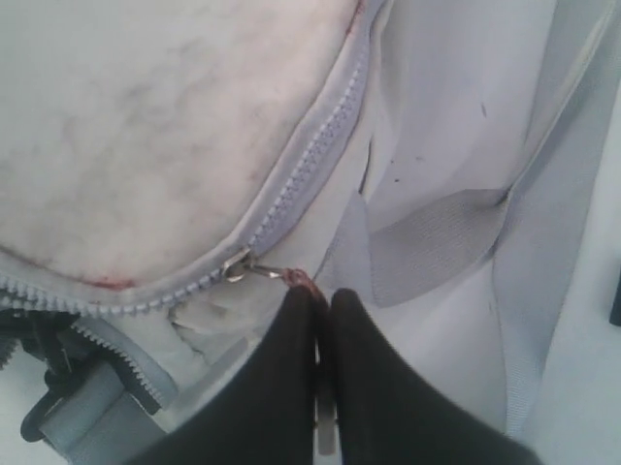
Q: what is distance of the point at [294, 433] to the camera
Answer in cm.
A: 6.3
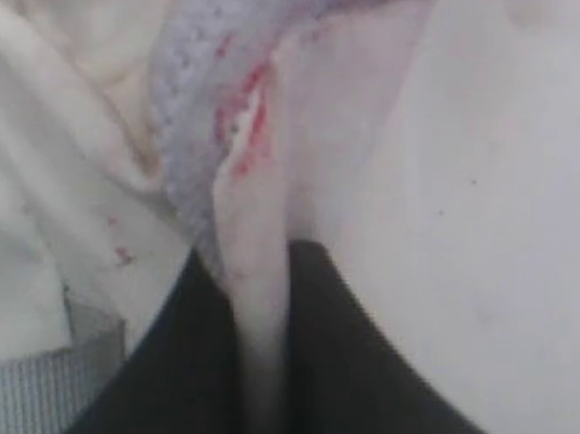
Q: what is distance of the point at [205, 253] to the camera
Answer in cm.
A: 10.5
